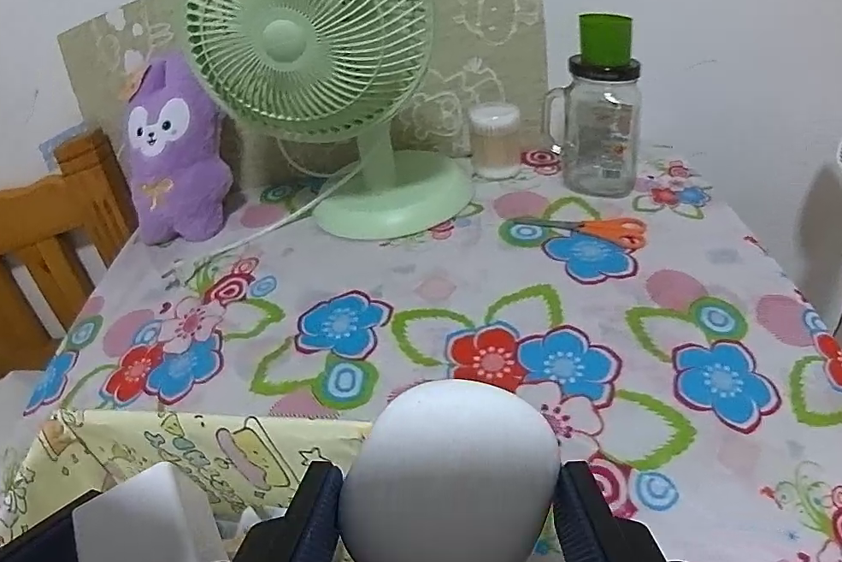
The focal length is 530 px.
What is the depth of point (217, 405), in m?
0.358
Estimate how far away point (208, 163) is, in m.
0.513
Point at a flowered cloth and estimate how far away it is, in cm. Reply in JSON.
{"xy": [709, 372], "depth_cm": 33.2}
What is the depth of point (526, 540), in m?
0.104
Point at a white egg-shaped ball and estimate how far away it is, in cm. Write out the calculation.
Location: (450, 498)
Edge pixels: (362, 446), (539, 535)
Apparent size = √((539 - 362)² + (535 - 446)²) = 198 px
Real size ≈ 4.4 cm
Distance from the camera = focal length × real size / apparent size = 530 × 4.4 / 198 = 11.8 cm
